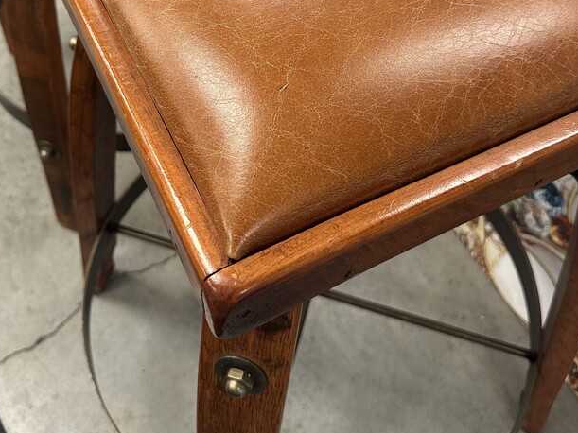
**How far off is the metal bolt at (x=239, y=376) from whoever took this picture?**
37.6 inches

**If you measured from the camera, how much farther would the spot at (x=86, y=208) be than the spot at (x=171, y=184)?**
17.7 inches

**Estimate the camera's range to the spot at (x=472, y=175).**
35.1 inches

